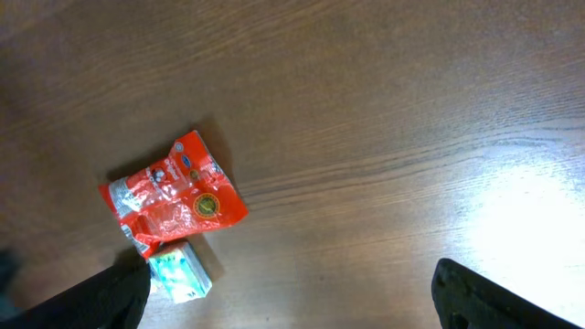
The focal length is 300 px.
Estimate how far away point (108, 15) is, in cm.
30.5
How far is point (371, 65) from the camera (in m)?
0.275
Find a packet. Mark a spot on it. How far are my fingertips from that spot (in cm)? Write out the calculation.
Where the fingertips would meet: at (289, 272), depth ≈ 9.5 cm
Packet: at (174, 197), depth ≈ 32.7 cm
Forward = object depth - fingertip depth = 32.7 - 9.5 = 23.2 cm
Right of the fingertips ≈ -12.8 cm
Down from the fingertips ≈ 0.3 cm
Straight-line distance = √(forward² + right² + down²) = √(23.2² + (-12.8)² + 0.3²) = 26.5 cm
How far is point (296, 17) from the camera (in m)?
0.273
